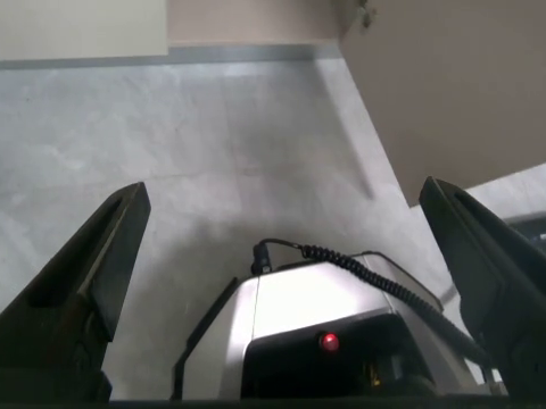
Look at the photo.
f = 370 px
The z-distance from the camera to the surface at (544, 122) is 0.488 m.
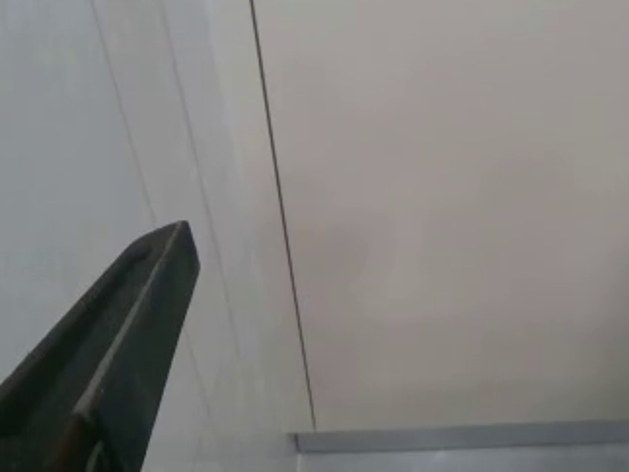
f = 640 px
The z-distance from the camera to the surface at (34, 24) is 0.257 m.
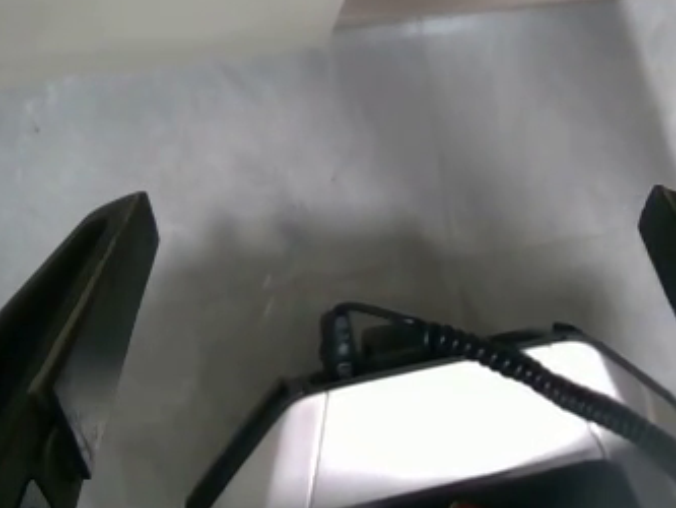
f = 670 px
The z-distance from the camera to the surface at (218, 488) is 0.487 m.
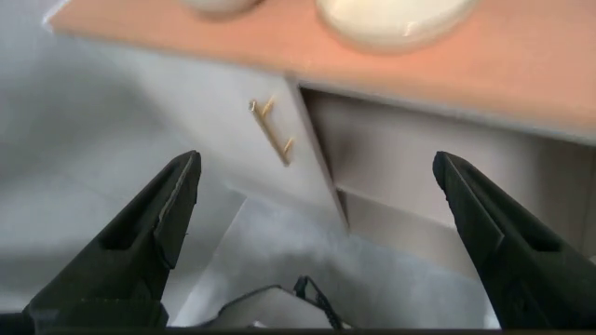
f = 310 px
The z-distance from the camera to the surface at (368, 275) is 0.907 m.
